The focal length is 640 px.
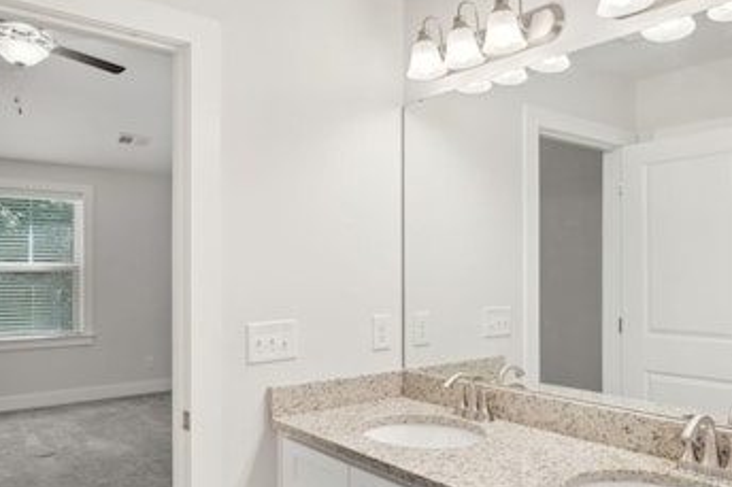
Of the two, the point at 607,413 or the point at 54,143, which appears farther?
the point at 54,143

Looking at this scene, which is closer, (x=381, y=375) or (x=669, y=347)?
(x=669, y=347)

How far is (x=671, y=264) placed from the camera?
5.24 ft

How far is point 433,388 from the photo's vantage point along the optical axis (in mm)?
2211

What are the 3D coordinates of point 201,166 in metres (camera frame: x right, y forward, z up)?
(-0.47, 1.93, 0.22)

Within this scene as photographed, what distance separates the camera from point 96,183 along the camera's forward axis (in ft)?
22.2

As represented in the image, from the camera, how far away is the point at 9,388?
20.7 feet

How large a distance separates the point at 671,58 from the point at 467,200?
0.85 metres

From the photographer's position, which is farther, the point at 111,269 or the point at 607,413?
the point at 111,269

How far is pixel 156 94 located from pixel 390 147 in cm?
277

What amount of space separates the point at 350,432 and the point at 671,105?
1.26 meters

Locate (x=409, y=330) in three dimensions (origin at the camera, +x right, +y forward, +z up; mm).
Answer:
(169, 2333, -324)

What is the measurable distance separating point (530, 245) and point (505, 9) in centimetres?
73

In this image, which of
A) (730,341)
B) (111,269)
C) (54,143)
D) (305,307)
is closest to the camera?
(730,341)

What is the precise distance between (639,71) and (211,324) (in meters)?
1.40

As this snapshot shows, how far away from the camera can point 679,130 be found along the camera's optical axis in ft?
5.16

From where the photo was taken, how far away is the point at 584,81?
5.94 feet

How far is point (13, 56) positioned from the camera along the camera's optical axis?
315 centimetres

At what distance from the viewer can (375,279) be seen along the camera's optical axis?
2292 millimetres

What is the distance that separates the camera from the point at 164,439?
17.2ft

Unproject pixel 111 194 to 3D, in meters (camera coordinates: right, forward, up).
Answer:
(-2.58, 6.87, 0.49)

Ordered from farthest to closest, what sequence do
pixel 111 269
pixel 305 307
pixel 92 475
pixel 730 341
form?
pixel 111 269 → pixel 92 475 → pixel 305 307 → pixel 730 341

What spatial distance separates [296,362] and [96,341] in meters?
5.34
